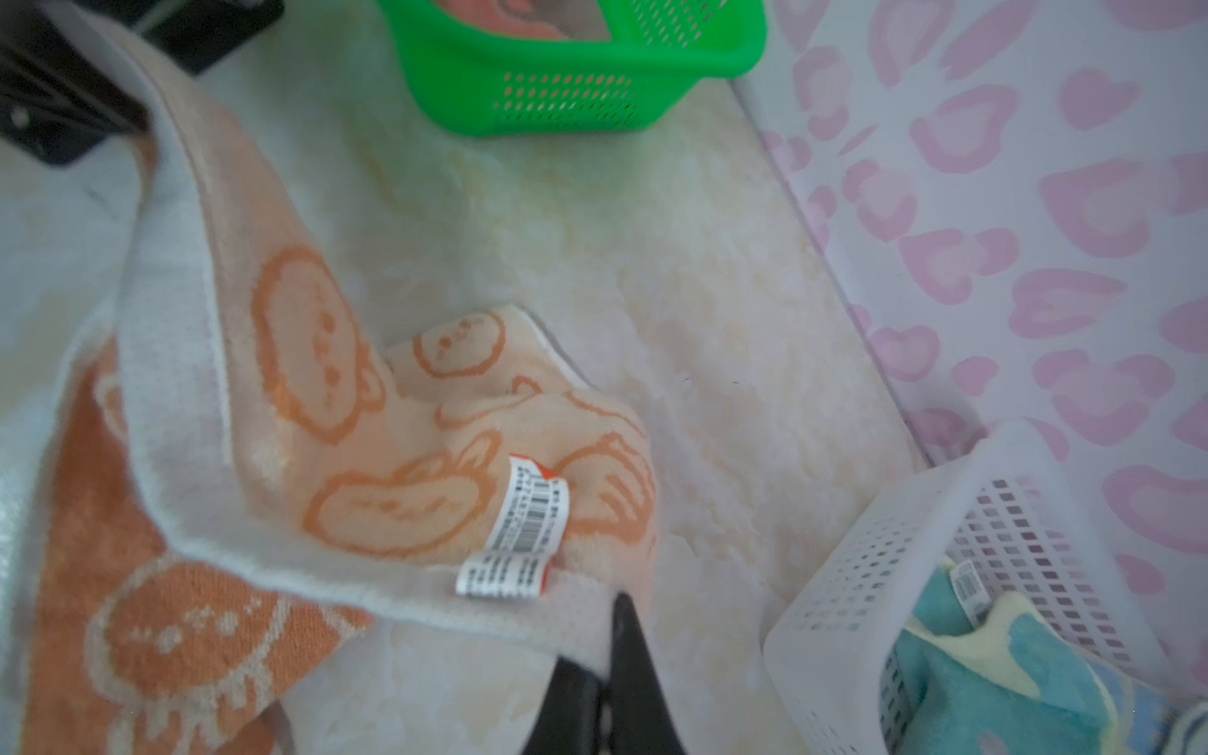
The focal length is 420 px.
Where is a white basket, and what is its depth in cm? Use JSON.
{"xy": [991, 507], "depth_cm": 32.6}
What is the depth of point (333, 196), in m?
0.243
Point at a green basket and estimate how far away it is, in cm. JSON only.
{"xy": [488, 85], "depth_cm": 21.9}
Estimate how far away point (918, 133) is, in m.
0.351
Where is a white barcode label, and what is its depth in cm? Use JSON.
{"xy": [535, 533], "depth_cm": 9.8}
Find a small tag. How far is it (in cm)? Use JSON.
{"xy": [966, 583], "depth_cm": 29.5}
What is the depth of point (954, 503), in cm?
24.2
